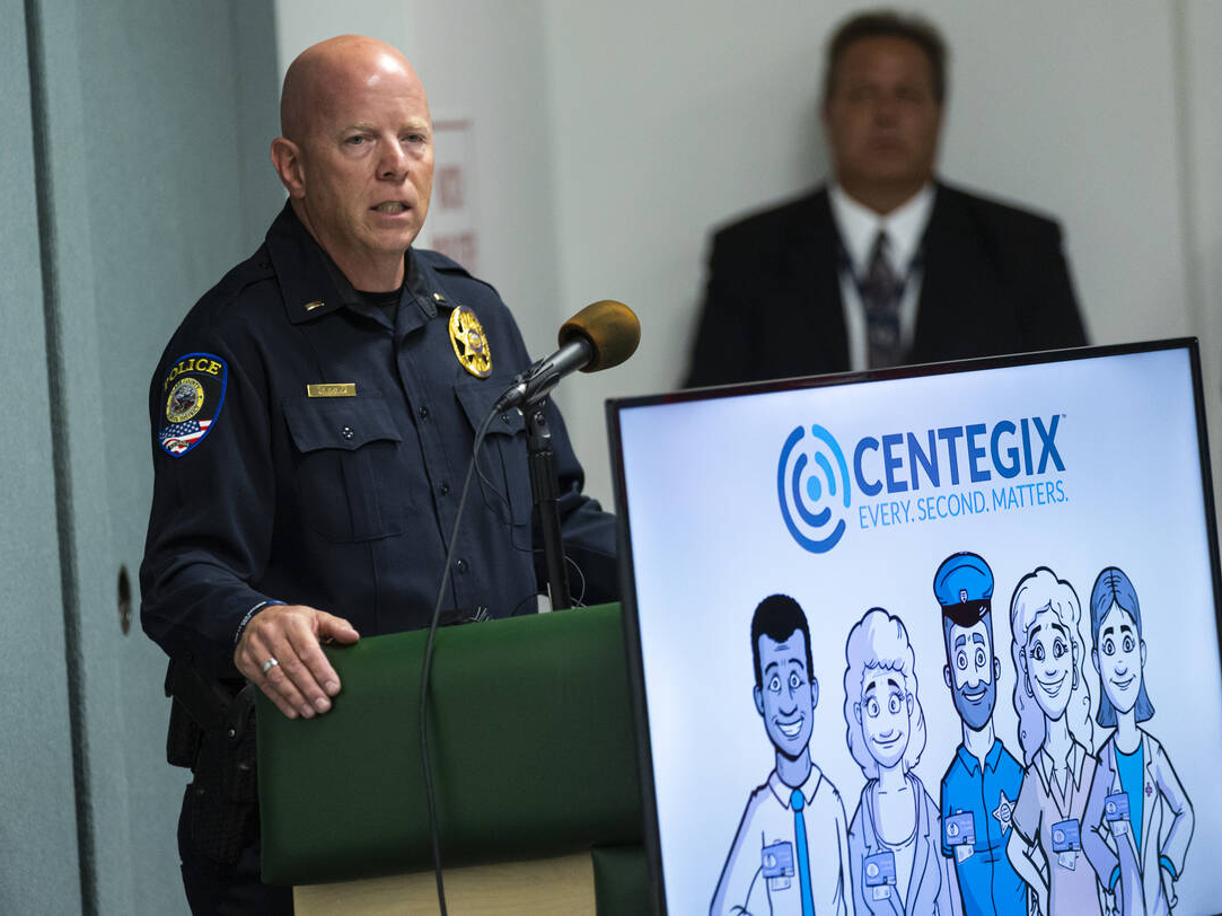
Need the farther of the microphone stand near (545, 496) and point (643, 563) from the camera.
the microphone stand near (545, 496)
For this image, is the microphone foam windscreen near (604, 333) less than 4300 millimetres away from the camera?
yes
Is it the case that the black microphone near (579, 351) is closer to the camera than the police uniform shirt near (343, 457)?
yes
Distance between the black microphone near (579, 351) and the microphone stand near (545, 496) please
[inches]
~6 inches
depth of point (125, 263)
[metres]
~3.55 metres
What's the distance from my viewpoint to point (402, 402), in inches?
~106 inches
